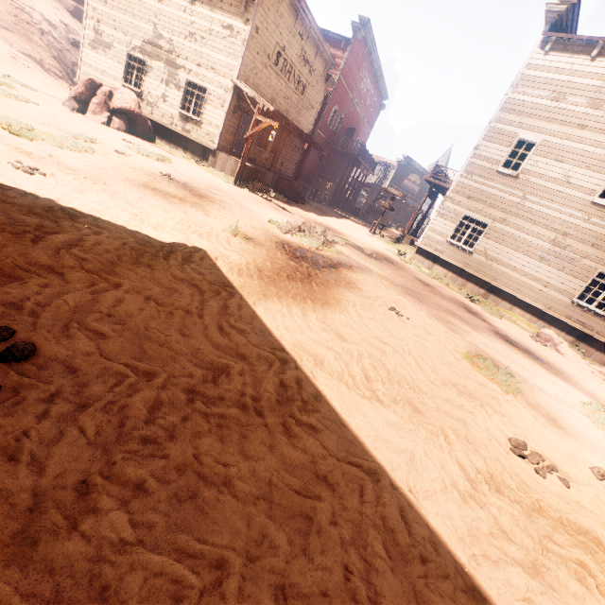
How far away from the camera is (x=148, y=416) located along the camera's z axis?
2.07 metres

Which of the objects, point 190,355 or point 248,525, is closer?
point 248,525

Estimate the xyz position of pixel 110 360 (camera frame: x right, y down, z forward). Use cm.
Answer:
(-151, 46, 237)

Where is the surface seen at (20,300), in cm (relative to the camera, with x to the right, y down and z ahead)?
(-234, -2, 251)

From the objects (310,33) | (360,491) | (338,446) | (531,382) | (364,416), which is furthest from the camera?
(310,33)

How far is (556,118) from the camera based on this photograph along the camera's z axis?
1328 centimetres

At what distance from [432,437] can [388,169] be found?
43651mm

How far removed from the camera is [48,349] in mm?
2207

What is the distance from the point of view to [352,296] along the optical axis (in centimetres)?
641

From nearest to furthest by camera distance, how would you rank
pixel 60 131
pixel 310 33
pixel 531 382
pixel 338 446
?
1. pixel 338 446
2. pixel 531 382
3. pixel 60 131
4. pixel 310 33

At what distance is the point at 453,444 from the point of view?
327 centimetres

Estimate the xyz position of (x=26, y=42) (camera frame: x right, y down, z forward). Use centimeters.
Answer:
(-1870, -1768, 2053)

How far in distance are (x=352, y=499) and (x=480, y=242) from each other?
16345mm

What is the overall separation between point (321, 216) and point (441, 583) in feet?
58.2

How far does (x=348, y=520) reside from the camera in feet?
6.69

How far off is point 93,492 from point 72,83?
3213 cm

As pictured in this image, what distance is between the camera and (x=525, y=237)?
14.2 metres

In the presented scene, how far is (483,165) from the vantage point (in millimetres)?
15055

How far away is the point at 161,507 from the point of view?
1.64m

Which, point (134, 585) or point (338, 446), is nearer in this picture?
point (134, 585)

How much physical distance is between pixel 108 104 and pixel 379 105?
3090cm

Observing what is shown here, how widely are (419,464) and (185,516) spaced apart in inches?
81.6

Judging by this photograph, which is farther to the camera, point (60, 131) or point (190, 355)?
point (60, 131)
